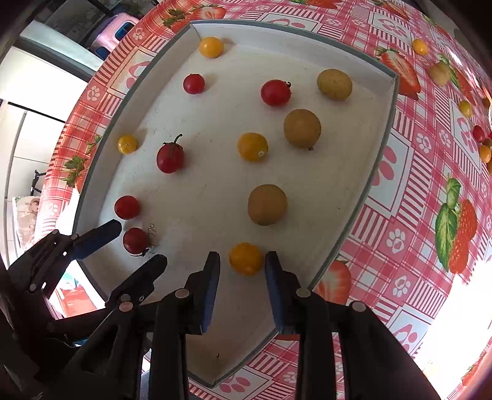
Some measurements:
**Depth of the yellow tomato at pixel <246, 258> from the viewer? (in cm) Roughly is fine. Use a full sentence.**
The camera is separated from the yellow tomato at pixel <246, 258> by 11 centimeters.

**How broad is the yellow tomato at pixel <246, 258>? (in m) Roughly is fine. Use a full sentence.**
To grasp the yellow tomato at pixel <246, 258>, the gripper must open about 0.02 meters.

